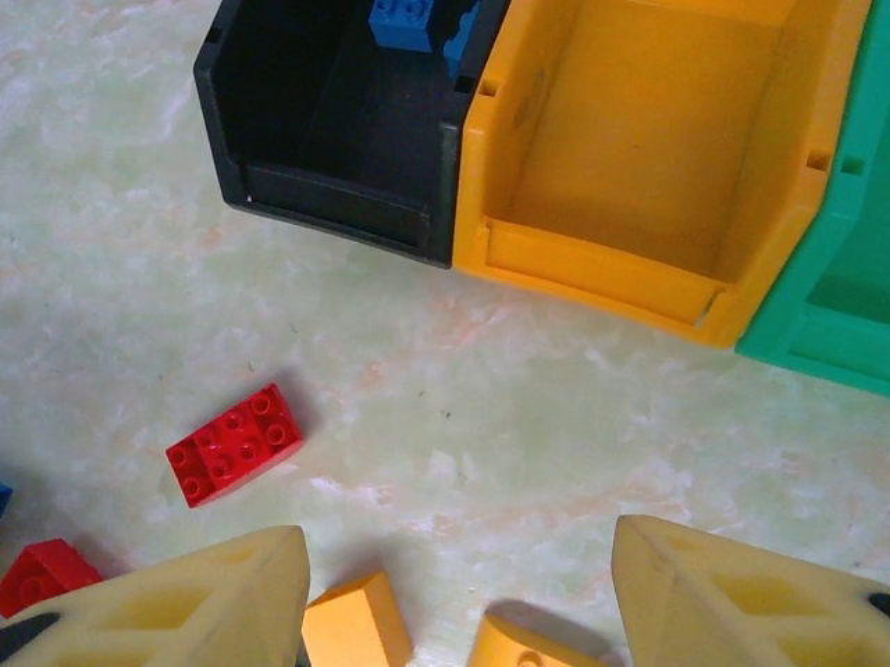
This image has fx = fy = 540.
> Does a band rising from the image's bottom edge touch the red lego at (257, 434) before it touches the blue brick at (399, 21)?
Yes.
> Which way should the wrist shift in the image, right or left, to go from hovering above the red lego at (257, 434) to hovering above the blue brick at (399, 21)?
Right.
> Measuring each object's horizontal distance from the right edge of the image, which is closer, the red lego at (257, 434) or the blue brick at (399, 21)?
The blue brick.
